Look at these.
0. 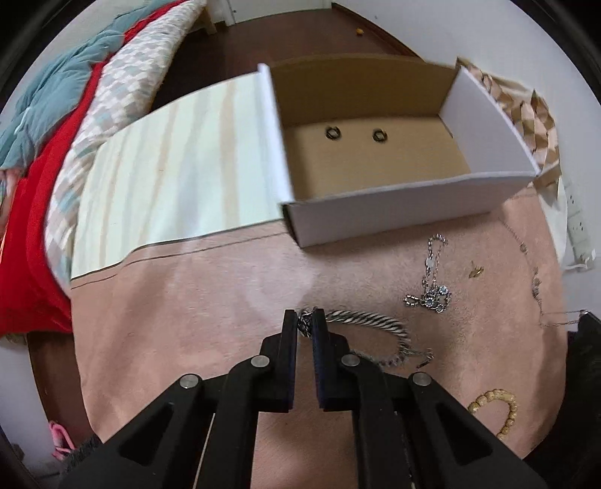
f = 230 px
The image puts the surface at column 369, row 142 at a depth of 18.0 cm.
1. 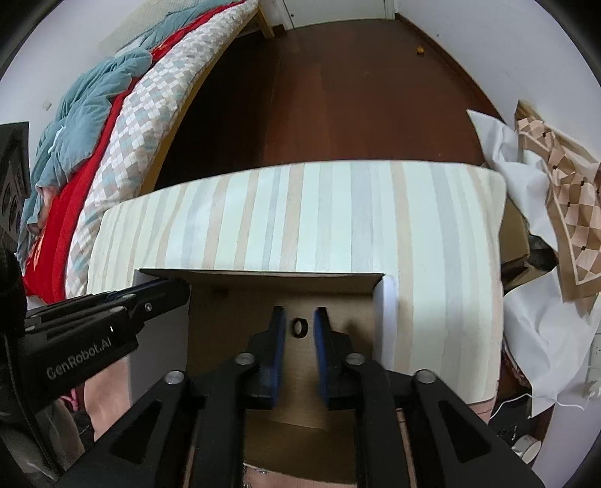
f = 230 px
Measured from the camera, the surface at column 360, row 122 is 76.6 cm away.
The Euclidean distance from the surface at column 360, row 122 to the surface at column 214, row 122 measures 72.6 cm.
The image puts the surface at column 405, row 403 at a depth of 6.3 cm.
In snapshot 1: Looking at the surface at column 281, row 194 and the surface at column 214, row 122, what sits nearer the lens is the surface at column 281, row 194.
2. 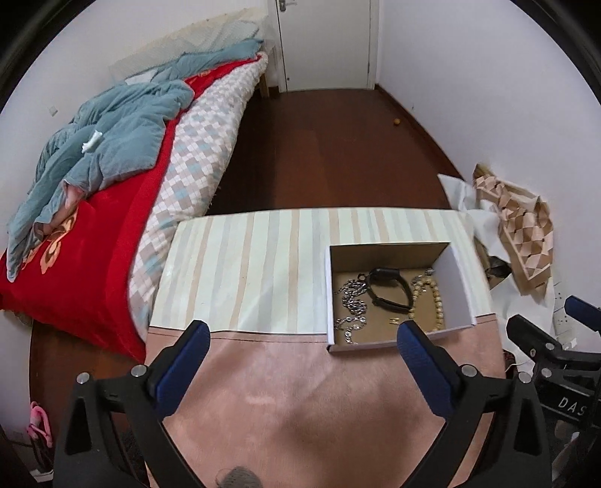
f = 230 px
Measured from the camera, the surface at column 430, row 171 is 111.9 cm away.
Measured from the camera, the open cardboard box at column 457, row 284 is 25.6 cm away.
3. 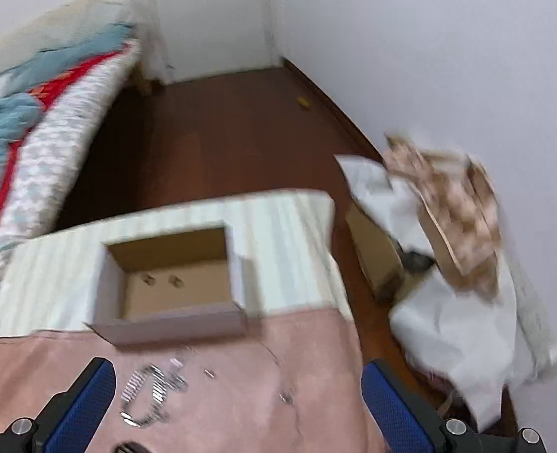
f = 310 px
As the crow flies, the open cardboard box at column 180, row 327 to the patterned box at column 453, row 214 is 69.9 cm.
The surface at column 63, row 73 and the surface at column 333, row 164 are 157.8 cm apart.
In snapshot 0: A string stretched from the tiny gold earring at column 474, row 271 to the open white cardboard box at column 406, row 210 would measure 9.2 cm.
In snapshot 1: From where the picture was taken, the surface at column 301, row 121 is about 84.1 cm away.
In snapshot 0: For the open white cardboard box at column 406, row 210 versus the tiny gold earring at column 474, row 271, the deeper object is the tiny gold earring.
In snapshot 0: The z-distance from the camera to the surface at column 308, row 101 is 16.4 cm.
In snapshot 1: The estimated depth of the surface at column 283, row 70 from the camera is 100.7 cm.
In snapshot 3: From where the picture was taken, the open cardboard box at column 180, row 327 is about 31.5 cm away.
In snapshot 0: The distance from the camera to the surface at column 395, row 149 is 17.7 cm.
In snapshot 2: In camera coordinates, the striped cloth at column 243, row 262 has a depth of 36.0 cm.
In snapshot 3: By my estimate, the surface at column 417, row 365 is 65.0 cm from the camera.
